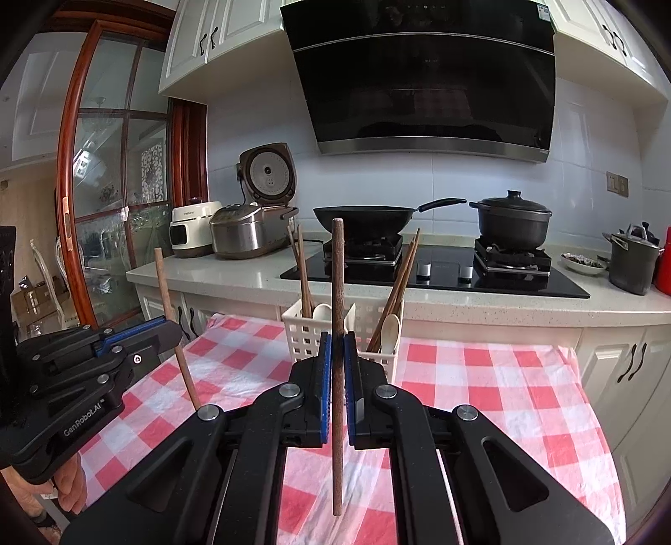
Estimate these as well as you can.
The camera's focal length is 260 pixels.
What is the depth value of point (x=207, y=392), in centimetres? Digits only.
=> 37.4
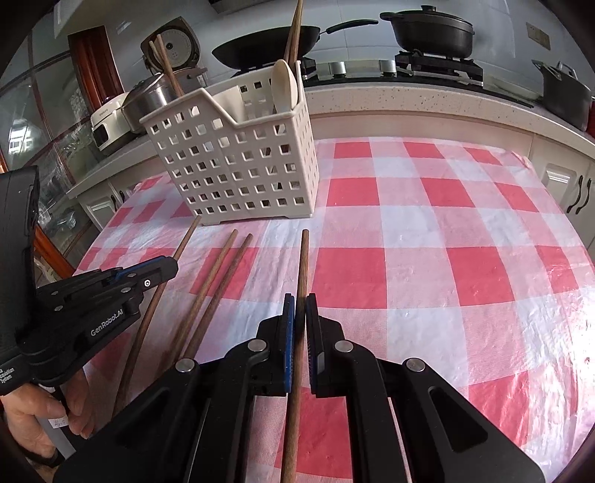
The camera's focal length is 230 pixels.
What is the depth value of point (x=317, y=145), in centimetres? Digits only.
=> 36.1
